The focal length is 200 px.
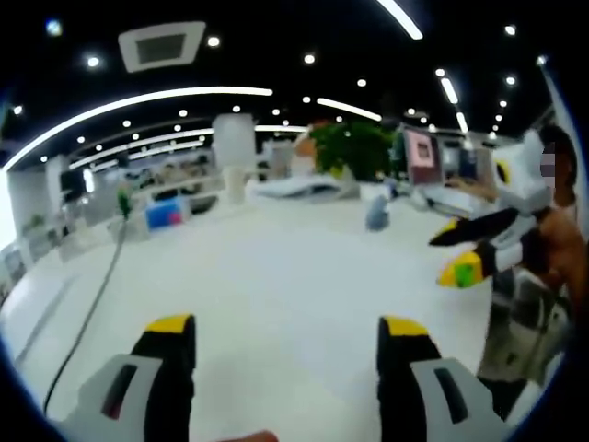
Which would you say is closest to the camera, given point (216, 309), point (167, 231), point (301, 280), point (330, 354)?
point (330, 354)

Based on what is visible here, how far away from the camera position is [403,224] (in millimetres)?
366

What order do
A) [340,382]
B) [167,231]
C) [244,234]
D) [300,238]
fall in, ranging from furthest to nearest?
[167,231] → [244,234] → [300,238] → [340,382]

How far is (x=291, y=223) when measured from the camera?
417mm

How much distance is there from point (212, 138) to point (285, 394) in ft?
19.219

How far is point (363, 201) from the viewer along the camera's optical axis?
57.1 cm

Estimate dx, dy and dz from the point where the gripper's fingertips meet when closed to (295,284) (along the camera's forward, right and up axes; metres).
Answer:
(0.088, 0.006, -0.012)

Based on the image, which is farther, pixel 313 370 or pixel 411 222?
pixel 411 222

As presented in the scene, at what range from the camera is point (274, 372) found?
111 millimetres

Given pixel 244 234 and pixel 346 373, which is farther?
pixel 244 234

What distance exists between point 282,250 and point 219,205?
462mm

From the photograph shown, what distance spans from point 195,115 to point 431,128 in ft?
22.112

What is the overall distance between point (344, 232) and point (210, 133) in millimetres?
5767

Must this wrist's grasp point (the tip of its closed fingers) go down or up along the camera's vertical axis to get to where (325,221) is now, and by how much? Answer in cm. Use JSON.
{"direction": "up", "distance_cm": 6.6}

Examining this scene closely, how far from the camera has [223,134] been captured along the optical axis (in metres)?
4.712

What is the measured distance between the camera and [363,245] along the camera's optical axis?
29.2 centimetres

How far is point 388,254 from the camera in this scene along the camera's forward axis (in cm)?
25.6

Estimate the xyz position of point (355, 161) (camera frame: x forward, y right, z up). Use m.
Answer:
(0.560, 0.194, 0.207)

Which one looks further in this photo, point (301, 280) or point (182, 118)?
point (182, 118)

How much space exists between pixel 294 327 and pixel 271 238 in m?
0.211

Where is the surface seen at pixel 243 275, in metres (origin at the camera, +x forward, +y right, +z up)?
(0.235, -0.061, -0.058)

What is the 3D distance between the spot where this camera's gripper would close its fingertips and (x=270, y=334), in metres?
0.046

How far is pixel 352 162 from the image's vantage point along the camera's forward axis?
22.23 inches

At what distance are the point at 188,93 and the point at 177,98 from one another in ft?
2.786

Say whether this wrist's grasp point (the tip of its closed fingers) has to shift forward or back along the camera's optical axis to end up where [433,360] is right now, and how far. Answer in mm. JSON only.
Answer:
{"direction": "back", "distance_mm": 76}

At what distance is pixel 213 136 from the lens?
4.743 m

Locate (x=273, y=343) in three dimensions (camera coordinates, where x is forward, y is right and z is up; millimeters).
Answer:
(137, -15, -90)
